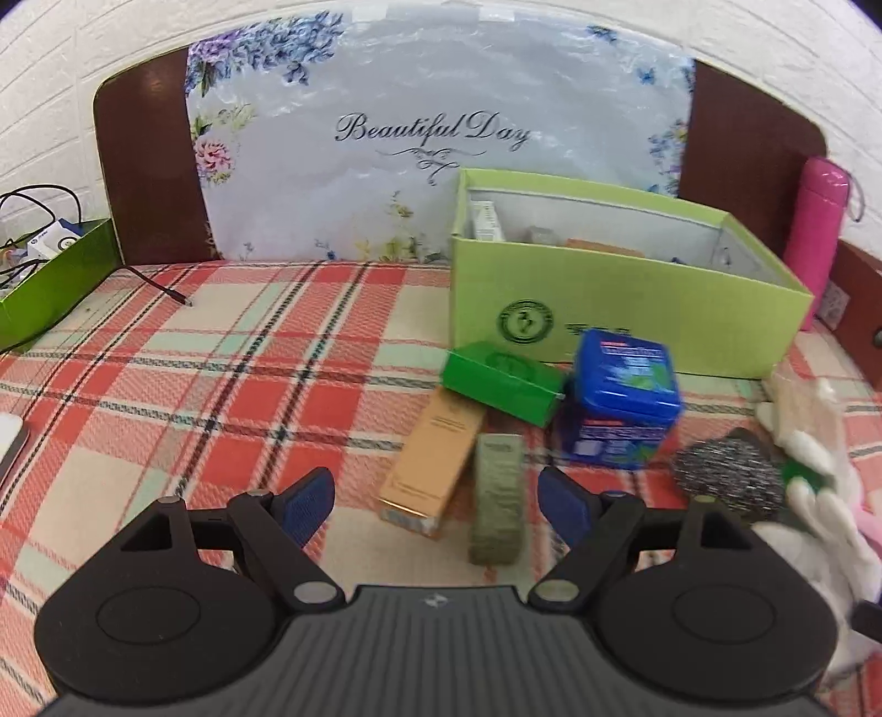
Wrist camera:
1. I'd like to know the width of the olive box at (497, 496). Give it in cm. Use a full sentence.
Edge to edge, the olive box at (497, 496) spans 2.4 centimeters.
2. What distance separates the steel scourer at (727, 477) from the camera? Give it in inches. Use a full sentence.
The steel scourer at (727, 477) sits 6.7 inches from the camera.
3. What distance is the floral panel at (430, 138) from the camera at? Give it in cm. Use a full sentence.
The camera is separated from the floral panel at (430, 138) by 32.3 centimeters.
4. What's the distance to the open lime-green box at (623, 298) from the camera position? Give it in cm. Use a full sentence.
The open lime-green box at (623, 298) appears at a camera distance of 23.2 centimeters.
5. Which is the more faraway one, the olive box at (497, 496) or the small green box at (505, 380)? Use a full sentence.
For the olive box at (497, 496) versus the small green box at (505, 380), the deeper object is the small green box.
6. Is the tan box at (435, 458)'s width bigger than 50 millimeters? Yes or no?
no
